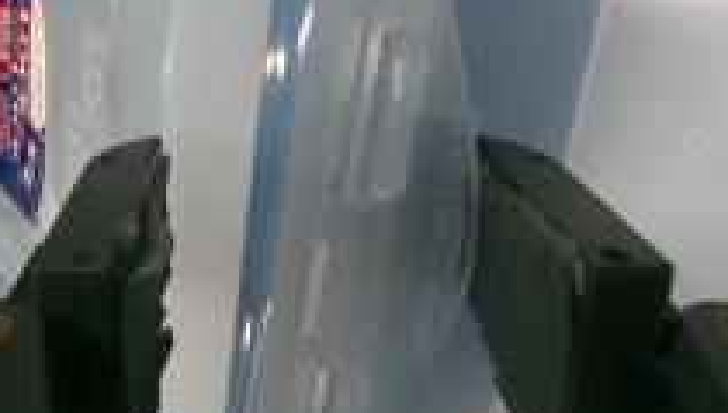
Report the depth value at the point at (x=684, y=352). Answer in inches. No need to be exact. 3 in.
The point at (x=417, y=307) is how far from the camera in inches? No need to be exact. 4 in.
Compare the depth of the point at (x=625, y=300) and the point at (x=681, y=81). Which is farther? The point at (x=681, y=81).
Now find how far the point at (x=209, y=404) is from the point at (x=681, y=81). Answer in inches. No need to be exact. 4 in.
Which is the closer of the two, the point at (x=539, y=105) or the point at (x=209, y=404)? The point at (x=209, y=404).
